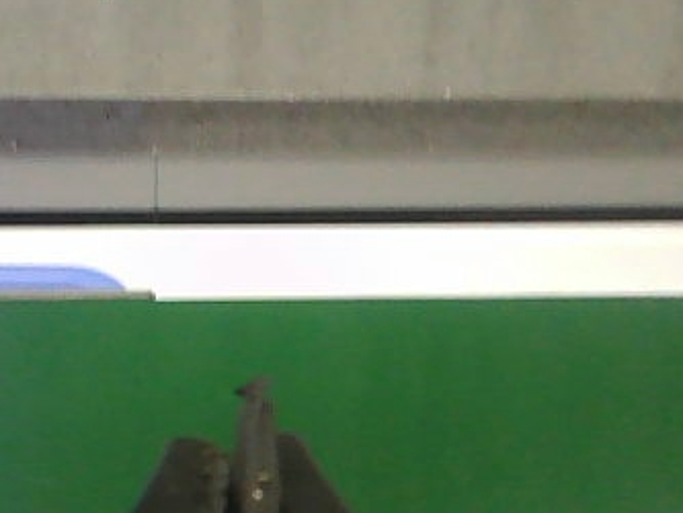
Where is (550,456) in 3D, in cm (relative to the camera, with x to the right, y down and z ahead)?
(7.9, 7.7, 39.6)

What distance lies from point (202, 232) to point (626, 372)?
11.22 inches

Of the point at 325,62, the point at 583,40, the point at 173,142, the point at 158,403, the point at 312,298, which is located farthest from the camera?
the point at 583,40

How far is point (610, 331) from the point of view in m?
0.465

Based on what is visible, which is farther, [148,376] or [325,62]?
[325,62]

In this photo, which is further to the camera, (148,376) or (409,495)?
(148,376)

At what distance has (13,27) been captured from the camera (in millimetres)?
649

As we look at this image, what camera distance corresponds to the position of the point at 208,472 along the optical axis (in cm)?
10.6

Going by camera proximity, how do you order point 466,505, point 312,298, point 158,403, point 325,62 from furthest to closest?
point 325,62
point 312,298
point 158,403
point 466,505

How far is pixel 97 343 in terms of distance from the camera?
16.86 inches

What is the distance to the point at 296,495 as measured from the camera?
0.100 metres

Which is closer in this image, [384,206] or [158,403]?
[158,403]

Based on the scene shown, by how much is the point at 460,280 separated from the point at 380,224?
0.074m

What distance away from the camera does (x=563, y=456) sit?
1.302ft

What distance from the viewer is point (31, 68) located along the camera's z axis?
597mm

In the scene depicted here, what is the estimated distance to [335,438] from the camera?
0.393m

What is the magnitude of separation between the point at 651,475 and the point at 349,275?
9.58 inches

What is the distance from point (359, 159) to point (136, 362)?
0.801ft

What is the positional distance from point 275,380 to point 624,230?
1.065 feet

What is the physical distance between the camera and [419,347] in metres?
0.445

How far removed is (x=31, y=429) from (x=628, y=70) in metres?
0.438

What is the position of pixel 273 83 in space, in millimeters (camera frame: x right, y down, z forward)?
(-41, -104, 604)

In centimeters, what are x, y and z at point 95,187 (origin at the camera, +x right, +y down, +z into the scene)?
(-15.1, -4.2, 60.7)
